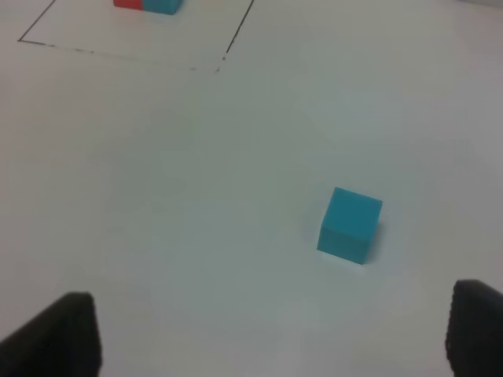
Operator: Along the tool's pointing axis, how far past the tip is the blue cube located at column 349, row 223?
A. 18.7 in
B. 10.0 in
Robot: B
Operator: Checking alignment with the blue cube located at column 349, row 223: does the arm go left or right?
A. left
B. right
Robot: B
